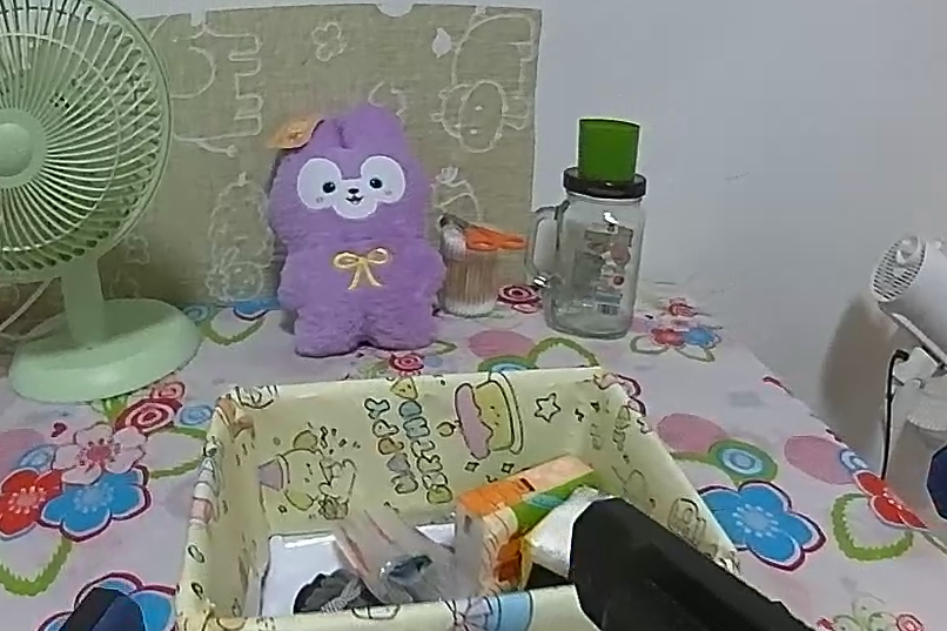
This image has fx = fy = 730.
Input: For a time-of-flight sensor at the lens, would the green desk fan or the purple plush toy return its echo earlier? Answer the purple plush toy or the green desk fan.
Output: the green desk fan
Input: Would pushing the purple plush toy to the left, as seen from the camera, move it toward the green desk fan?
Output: yes
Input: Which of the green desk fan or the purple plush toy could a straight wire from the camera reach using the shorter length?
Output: the green desk fan
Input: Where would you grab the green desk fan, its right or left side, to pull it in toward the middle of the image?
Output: right
